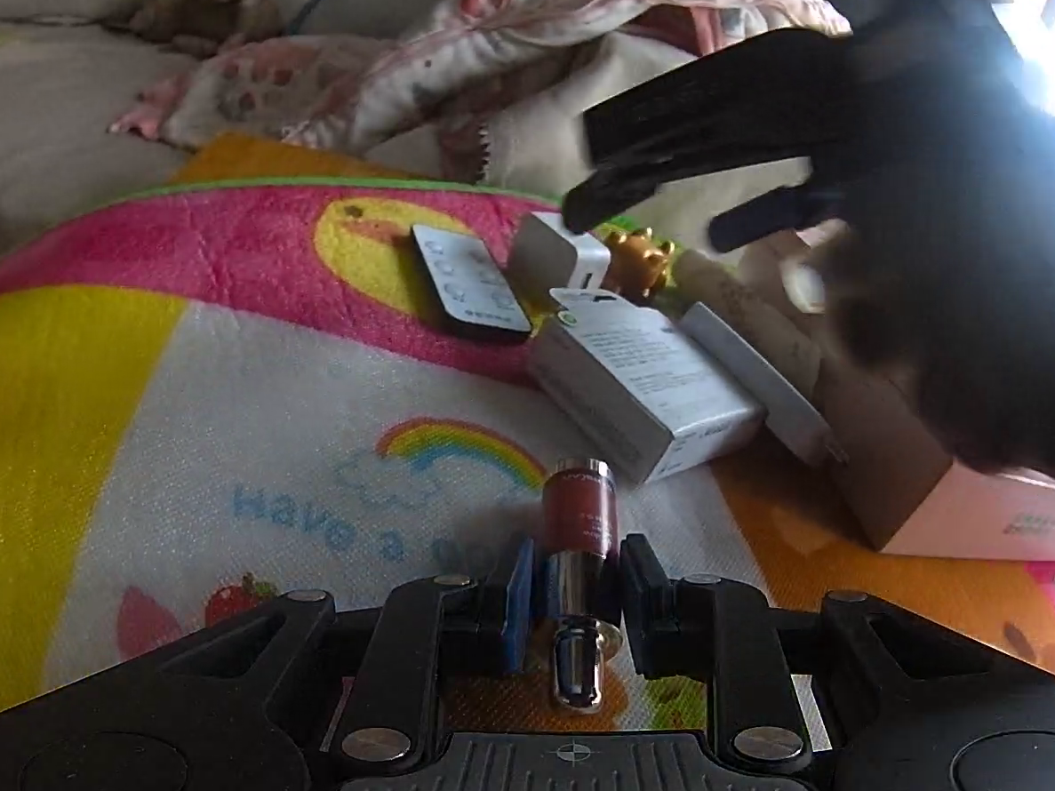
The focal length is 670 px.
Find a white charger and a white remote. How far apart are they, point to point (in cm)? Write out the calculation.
White charger: pixel (547, 254), depth ≈ 29.4 cm
White remote: pixel (472, 291), depth ≈ 27.0 cm
Difference across the image ≈ 3.6 cm
Depth difference = 29.4 - 27.0 = 2.4 cm
Total distance = √(difference across the image² + depth difference²) = √(3.6² + 2.4²) = 4.3 cm
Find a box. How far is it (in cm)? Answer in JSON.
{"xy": [650, 399], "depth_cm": 21.7}
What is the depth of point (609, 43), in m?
0.410
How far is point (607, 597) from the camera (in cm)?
12.5
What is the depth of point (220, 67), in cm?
52.6
